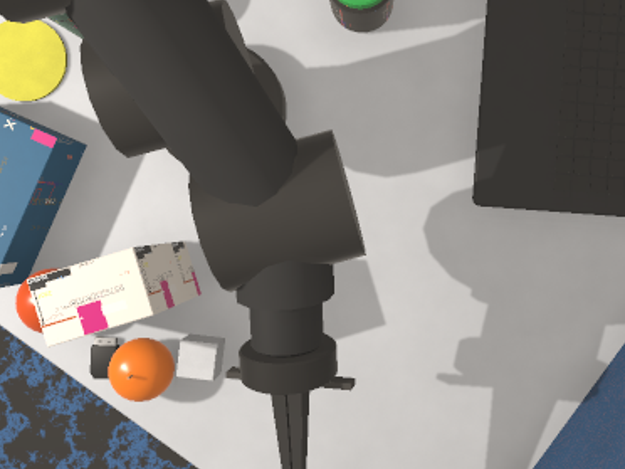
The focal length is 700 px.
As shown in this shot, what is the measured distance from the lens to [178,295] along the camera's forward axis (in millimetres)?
689

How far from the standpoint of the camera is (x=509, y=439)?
0.738 meters

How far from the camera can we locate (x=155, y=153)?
76.6cm

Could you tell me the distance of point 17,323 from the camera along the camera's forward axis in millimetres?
784

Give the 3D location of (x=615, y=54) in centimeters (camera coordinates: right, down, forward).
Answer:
(32.1, -19.1, 70.5)

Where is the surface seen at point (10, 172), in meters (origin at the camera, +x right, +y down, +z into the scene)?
(-0.288, -0.060, 0.710)

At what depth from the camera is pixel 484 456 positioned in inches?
29.16

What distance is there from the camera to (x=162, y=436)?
773 mm

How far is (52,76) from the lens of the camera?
0.770 m

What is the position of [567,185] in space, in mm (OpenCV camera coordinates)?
(270, -51, 712)

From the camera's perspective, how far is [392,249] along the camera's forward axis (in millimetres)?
745

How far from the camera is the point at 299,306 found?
539 millimetres
